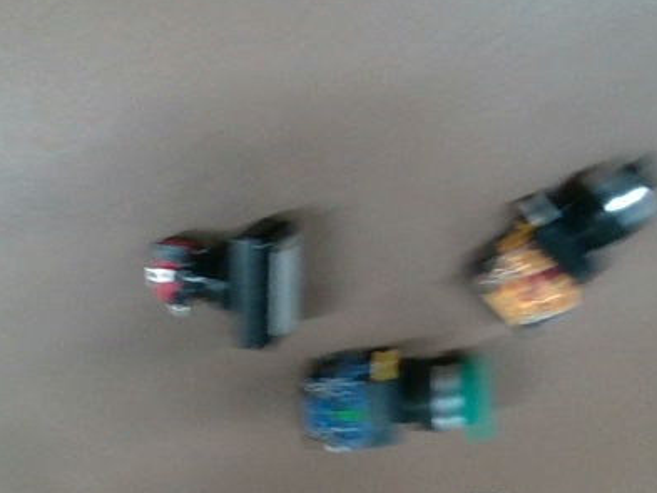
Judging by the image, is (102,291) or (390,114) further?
(102,291)

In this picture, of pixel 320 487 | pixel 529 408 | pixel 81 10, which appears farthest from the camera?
pixel 320 487

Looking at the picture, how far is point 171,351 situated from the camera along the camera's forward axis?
311 mm

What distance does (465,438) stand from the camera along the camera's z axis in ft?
1.016

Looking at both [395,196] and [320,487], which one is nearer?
[395,196]

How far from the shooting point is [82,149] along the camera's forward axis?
11.23 inches

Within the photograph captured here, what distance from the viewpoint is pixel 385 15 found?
10.13 inches

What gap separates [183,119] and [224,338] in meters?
0.103

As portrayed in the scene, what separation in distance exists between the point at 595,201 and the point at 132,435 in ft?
0.808

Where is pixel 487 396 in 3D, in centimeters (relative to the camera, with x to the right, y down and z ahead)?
(7.4, 7.1, 30.2)

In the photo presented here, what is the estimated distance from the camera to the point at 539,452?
30.8 cm

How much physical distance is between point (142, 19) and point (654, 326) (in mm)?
255

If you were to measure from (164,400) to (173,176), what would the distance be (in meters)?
0.114

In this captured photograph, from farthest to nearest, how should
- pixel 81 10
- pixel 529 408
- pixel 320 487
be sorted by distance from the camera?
pixel 320 487, pixel 529 408, pixel 81 10

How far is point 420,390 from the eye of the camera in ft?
0.908

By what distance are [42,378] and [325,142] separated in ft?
0.616

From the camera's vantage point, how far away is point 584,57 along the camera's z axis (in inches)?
10.04

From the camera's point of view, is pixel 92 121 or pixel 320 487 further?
pixel 320 487

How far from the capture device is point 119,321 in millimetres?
309

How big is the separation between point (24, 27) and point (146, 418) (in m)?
0.190

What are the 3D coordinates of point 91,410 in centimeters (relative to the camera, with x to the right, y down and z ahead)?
(-12.2, 8.4, 32.6)

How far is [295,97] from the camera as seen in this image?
27.0 cm

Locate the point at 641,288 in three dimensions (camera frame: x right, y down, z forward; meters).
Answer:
(0.135, 0.018, 0.279)
